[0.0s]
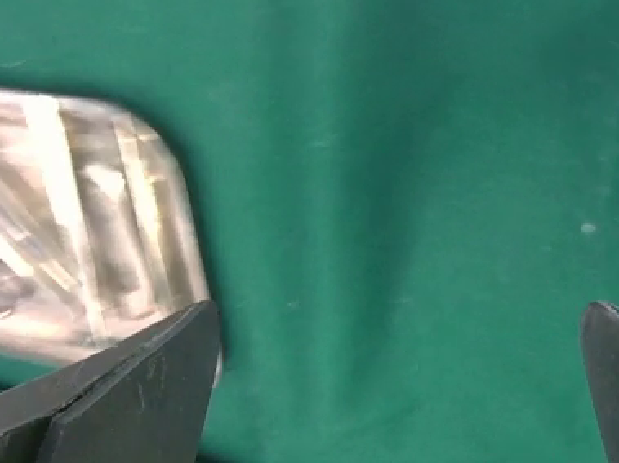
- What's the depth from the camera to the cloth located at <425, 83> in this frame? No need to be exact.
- Roughly 22 centimetres
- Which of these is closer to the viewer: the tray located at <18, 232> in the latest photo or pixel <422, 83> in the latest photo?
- Pixel <422, 83> in the latest photo
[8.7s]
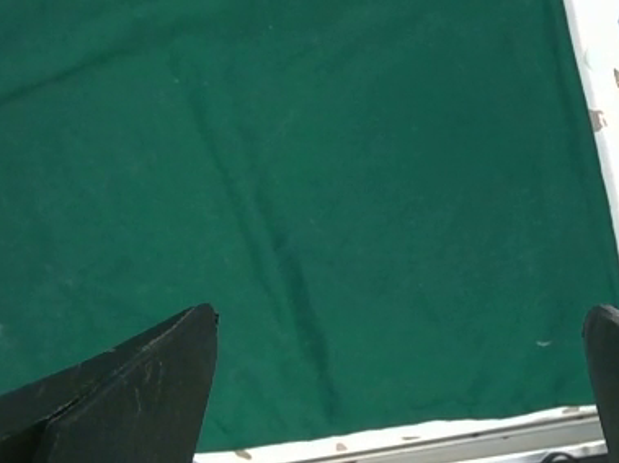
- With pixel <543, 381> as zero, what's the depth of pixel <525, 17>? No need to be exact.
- Roughly -7 centimetres
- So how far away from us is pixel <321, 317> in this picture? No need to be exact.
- Roughly 36 centimetres
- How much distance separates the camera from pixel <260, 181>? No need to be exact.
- Roughly 34 centimetres
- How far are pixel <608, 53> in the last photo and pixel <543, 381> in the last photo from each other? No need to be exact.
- Roughly 17 centimetres
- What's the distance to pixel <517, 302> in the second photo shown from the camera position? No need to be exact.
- Roughly 32 centimetres
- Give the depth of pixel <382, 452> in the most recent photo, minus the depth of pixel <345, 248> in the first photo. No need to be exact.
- 12 centimetres
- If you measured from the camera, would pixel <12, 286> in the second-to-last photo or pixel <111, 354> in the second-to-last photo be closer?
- Pixel <111, 354> in the second-to-last photo
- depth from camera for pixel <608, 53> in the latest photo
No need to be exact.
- Roughly 26 centimetres
